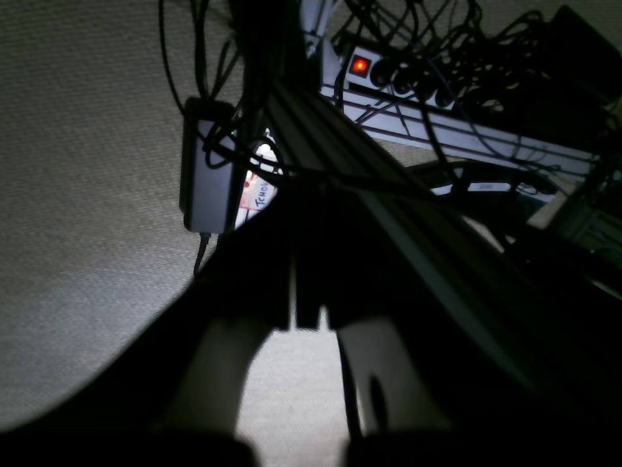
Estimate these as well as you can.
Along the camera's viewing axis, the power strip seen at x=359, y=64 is 48.7cm out.
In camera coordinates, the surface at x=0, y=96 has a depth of 54.5cm.
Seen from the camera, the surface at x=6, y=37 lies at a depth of 51.2cm.
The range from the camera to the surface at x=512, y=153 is 56.1cm.
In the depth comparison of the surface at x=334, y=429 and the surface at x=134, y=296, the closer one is the surface at x=134, y=296.
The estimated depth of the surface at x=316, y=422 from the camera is 111.3cm.
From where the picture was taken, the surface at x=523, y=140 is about 55.4cm away.
